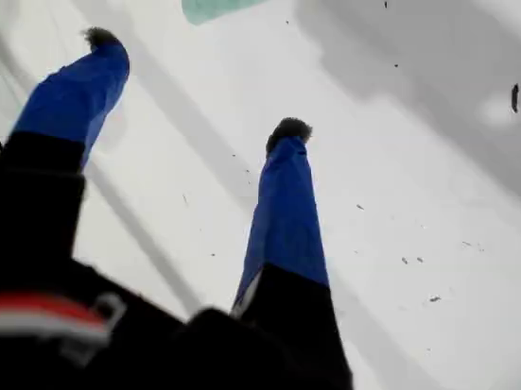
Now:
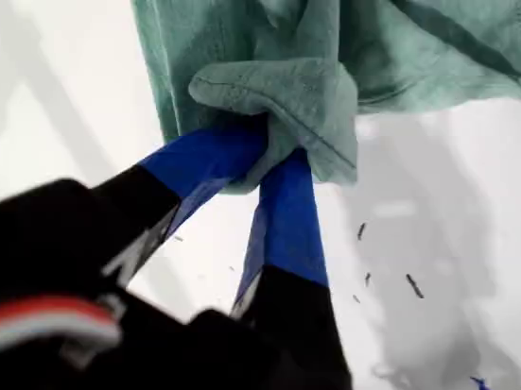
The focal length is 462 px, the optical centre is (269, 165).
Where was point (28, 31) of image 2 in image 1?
[130, 23]
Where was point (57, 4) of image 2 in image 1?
out of view
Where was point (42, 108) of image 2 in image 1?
[154, 105]
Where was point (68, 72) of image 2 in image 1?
[167, 52]
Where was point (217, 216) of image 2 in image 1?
[340, 167]
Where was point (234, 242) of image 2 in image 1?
[367, 197]
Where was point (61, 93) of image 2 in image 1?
[166, 80]
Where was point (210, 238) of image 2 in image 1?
[337, 201]
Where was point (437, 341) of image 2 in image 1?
out of view
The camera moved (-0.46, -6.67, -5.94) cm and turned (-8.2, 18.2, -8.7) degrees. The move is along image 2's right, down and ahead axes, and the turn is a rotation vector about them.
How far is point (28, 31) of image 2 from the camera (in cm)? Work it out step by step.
Match in image 1: (130, 23)
Lens distortion: small
Corrected for the turn = (130, 23) rotated by (8.2, -18.2, 8.7) degrees = (-34, -122)
Parallax in y = -122 - 31 = -153 px
Pixels from centre = -122 - 165 = -287 px
Depth = (focal length * move down - pixels from centre * move ahead) / parallax = (462 * (-6.67) - (-287) * (-5.94)) / (-153) = (-3081.54 - 1704.78) / (-153) = -4786.32 / (-153) = 31.3 cm
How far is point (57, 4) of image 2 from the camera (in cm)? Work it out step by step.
Match in image 1: out of view, so can't triangulate
Estimated depth ≈ 28.7 cm
